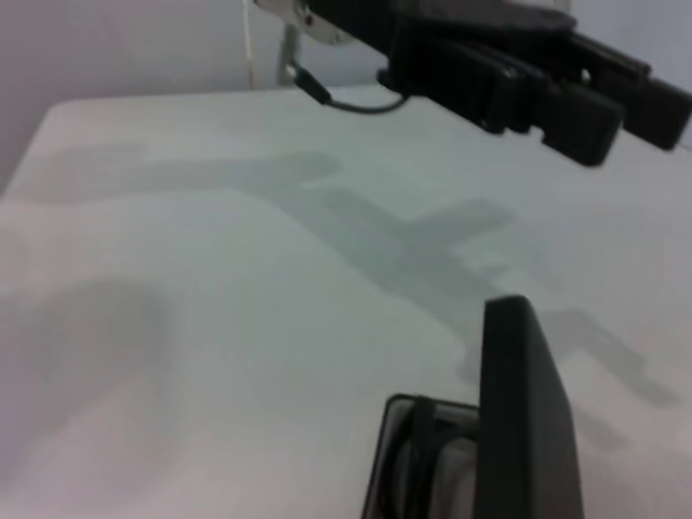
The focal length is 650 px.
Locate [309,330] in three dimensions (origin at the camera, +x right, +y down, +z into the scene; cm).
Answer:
(-2.6, 4.1, 38.8)

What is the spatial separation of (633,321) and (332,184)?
269mm

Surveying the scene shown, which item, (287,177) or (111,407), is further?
(287,177)

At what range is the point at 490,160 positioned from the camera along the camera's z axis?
61.4 centimetres

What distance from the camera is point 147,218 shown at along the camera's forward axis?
19.55 inches

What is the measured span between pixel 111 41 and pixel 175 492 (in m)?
0.56

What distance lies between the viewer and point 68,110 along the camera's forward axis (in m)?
0.68

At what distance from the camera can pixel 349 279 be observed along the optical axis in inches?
17.20

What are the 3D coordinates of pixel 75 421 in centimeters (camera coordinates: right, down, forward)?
(-13.5, 7.7, 32.1)

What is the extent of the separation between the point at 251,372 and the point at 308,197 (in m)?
0.22

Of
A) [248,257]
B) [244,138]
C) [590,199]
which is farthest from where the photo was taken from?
[244,138]

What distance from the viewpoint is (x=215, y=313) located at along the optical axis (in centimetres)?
39.8

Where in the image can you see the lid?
(524, 411)

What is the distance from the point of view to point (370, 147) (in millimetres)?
636

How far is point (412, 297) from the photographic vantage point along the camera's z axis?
0.42 m

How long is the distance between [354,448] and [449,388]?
0.219 ft

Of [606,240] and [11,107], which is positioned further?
[11,107]

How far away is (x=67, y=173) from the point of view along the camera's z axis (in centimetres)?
55.7
